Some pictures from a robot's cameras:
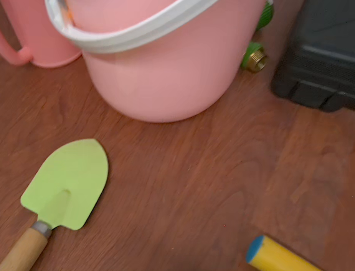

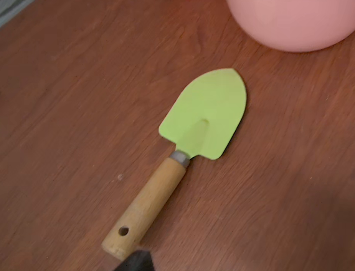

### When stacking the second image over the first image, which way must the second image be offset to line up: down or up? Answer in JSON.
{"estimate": "down"}

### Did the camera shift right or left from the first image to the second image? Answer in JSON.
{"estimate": "left"}

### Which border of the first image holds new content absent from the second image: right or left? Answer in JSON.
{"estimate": "right"}

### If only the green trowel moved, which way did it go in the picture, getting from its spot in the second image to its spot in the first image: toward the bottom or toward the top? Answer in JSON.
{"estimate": "toward the bottom"}

